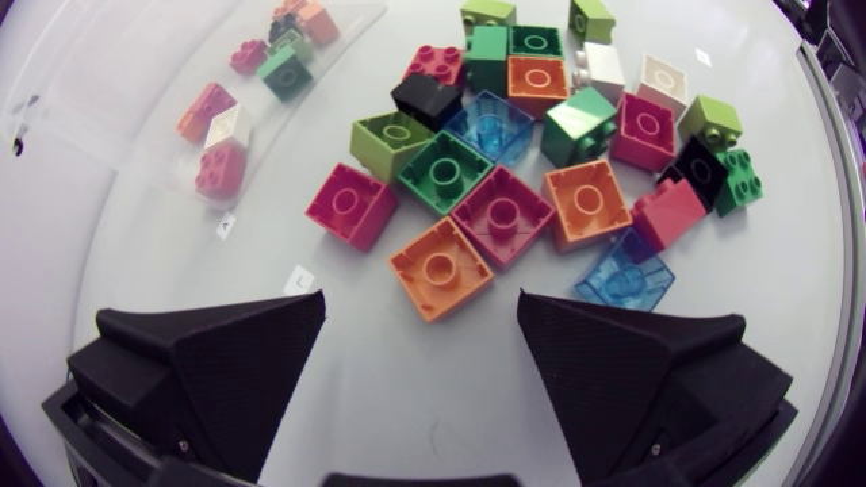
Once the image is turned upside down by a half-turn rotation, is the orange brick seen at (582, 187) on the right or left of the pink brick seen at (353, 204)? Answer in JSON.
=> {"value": "left"}
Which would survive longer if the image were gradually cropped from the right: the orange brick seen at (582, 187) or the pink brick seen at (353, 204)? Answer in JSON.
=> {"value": "the pink brick"}
